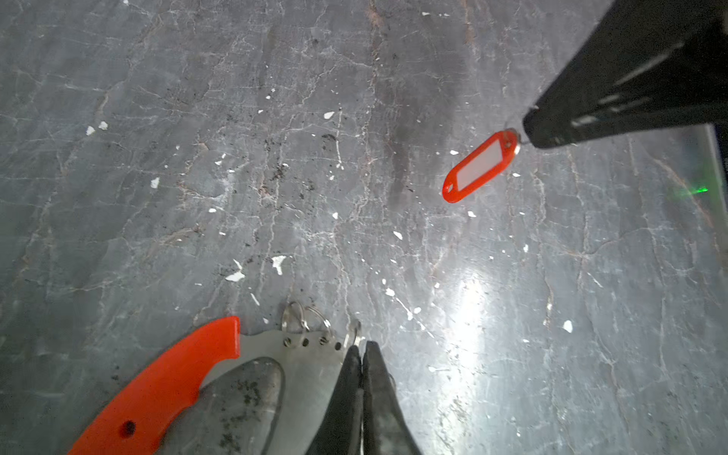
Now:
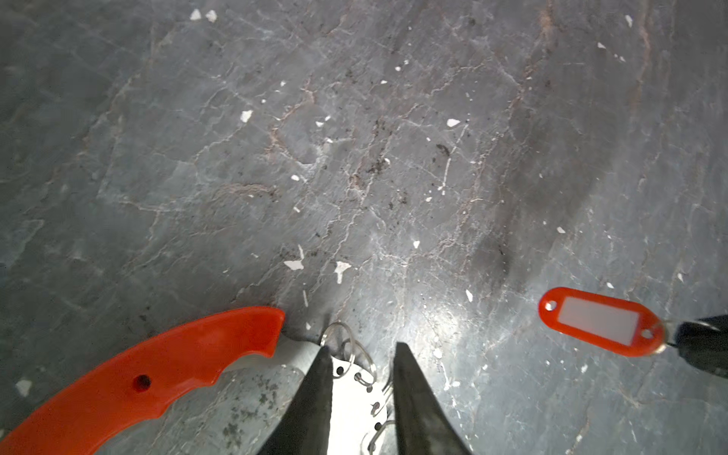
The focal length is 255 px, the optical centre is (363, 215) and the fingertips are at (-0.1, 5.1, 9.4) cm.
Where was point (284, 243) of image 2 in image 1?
[221, 264]
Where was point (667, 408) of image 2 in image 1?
[615, 248]
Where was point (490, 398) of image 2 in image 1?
[453, 309]
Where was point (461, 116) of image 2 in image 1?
[334, 108]
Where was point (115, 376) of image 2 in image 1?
[101, 433]
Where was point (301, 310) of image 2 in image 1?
[255, 310]
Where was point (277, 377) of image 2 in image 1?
[253, 375]
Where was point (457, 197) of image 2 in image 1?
[355, 166]
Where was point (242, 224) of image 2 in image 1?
[179, 264]
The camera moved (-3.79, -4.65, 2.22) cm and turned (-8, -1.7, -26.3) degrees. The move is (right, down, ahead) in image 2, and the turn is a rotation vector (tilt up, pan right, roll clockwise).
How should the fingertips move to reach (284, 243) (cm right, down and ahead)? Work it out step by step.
Same point in image 1: (221, 264)
Lens distortion: small
Corrected for the turn = (221, 264) rotated by (8, 1.7, 26.3) degrees = (232, 164)
Shift in y = 164 - 243 = -79 px
Pixels from centre = 164 - 215 = -51 px
Depth = (focal length * move down - pixels from centre * move ahead) / shift = (255 * (-4.65) - (-51) * 2.22) / (-79) = (-1185.75 - (-113.22)) / (-79) = -1072.53 / (-79) = 13.6 cm
Right of the camera = (x - centre x) * depth / focal length = (284 - 363) * 13.6 / 255 = -4.2 cm
Down from the camera = (y - centre y) * depth / focal length = (243 - 215) * 13.6 / 255 = 1.5 cm
Offset = (right, down, depth) - fingertips = (-4.2, 1.5, 13.6) - (-0.1, 5.1, 9.4) = (-4.1, -3.6, 4.2) cm
Would closing now pinch that exact spot? no
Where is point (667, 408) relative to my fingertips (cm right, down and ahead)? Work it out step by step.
Same point in image 1: (615, 248)
Lens distortion: small, but non-square pixels can throw off triangulation
Estimated depth: about 18.8 cm
Right of the camera: about 22.3 cm
Down from the camera: about 13.3 cm
Offset = (right, down, depth) - fingertips = (22.3, 13.3, 18.8) - (-0.1, 5.1, 9.4) = (22.4, 8.2, 9.4) cm
Would closing now pinch that exact spot? no
